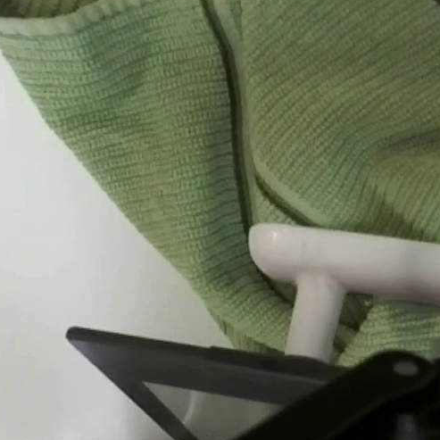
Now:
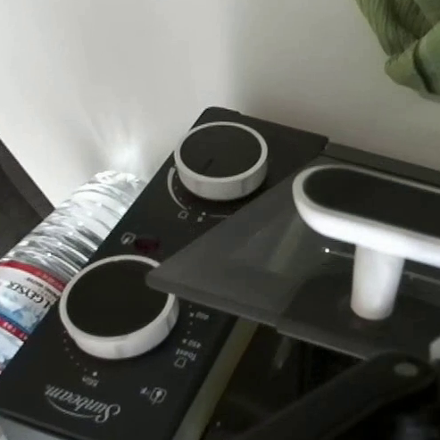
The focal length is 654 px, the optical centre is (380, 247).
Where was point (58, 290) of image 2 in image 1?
out of view
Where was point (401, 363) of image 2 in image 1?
on the gripper
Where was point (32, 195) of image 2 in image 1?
out of view
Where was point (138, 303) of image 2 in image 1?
out of view
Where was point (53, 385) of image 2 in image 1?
out of view
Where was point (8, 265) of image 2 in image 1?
out of view
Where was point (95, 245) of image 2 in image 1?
out of view
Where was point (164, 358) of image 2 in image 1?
out of view
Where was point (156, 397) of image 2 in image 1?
out of view
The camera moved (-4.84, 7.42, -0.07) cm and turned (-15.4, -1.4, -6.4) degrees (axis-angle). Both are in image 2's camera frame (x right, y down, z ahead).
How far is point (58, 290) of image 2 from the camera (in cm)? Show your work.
In image 1: out of view, so can't triangulate
Depth ≈ 37.0 cm
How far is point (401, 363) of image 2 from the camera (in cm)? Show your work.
In image 1: it moves with the camera, so can't triangulate
Depth ≈ 12.0 cm
